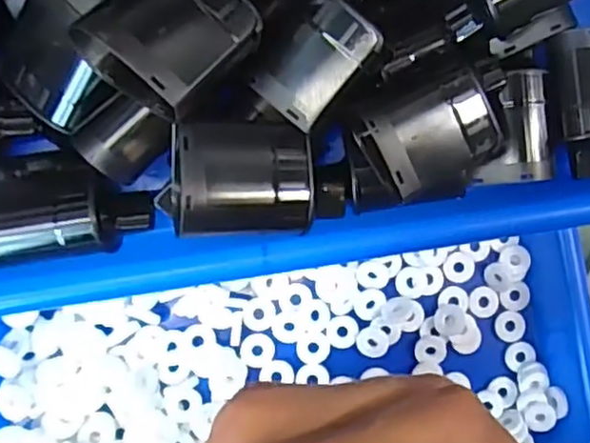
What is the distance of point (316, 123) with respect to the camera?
220 mm

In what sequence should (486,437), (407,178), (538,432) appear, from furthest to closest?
(538,432)
(407,178)
(486,437)

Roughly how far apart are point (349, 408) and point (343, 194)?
92 mm

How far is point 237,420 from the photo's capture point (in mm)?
155

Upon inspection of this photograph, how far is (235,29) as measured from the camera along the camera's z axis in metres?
0.204

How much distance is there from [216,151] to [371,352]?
0.375ft

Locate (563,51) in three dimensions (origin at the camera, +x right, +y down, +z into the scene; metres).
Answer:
(0.100, -0.063, 0.231)

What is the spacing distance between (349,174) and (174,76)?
67 mm

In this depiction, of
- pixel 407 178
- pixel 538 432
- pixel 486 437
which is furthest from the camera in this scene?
pixel 538 432

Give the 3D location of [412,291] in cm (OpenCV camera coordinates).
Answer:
(5.1, 3.0, 27.8)

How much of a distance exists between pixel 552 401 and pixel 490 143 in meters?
0.127

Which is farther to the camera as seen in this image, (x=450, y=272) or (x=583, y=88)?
(x=450, y=272)

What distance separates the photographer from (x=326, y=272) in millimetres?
279

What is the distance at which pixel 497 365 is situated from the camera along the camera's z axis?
0.913 ft

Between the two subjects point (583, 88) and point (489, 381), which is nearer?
point (583, 88)

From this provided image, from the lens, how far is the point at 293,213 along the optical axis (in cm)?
21.9

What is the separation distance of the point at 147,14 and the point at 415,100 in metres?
0.083

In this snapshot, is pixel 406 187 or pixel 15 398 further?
pixel 15 398

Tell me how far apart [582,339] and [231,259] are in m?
0.145

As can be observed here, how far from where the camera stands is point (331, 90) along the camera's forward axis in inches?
8.59

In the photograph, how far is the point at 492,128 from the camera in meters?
0.213

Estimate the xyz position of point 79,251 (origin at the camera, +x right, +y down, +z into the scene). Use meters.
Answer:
(-0.070, 0.010, 0.244)

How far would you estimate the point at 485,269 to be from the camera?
27.7 cm
